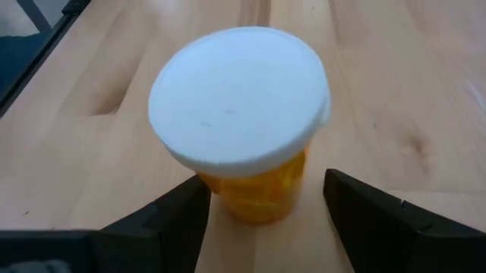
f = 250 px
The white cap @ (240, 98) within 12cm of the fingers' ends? Yes
